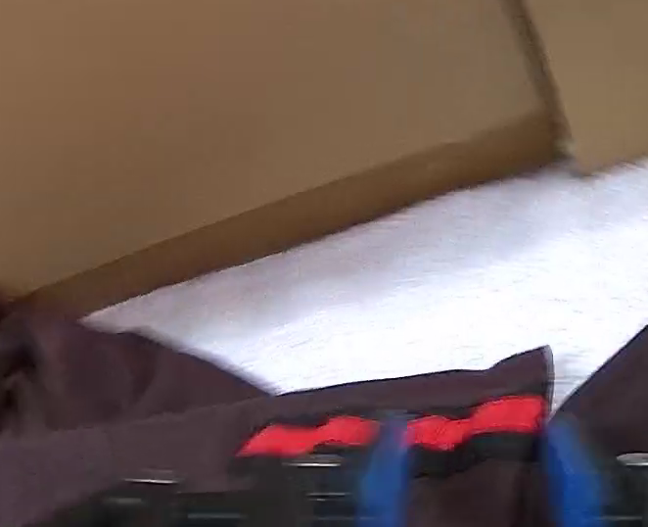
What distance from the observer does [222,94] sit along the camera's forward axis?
20.7 centimetres

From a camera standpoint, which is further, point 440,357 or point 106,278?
point 106,278

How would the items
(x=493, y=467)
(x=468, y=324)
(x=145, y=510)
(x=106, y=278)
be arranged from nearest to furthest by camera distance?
1. (x=145, y=510)
2. (x=493, y=467)
3. (x=468, y=324)
4. (x=106, y=278)

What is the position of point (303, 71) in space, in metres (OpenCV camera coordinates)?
(-0.007, -0.053, 0.199)

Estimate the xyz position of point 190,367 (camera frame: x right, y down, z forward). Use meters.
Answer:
(-0.043, 0.033, 0.227)

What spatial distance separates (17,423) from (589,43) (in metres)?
0.225

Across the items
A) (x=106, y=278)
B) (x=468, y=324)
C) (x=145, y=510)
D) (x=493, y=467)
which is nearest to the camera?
(x=145, y=510)

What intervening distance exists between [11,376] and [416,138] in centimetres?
17.1

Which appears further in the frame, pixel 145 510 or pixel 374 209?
pixel 374 209

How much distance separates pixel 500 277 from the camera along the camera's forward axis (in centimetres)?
19.6

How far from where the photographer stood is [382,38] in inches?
7.48

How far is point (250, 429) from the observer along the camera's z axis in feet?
0.570

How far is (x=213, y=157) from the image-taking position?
226mm

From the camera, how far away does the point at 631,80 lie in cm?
18.8

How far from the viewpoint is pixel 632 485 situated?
3.40 inches

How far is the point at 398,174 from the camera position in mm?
226

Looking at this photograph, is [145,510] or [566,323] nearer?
[145,510]

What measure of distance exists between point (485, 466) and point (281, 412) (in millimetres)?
54

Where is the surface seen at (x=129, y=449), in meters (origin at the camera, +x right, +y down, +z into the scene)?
(-0.054, 0.049, 0.187)

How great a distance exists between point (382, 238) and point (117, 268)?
107 mm

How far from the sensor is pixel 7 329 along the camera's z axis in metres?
0.261

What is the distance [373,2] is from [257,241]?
0.101 meters

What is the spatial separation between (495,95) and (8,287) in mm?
210
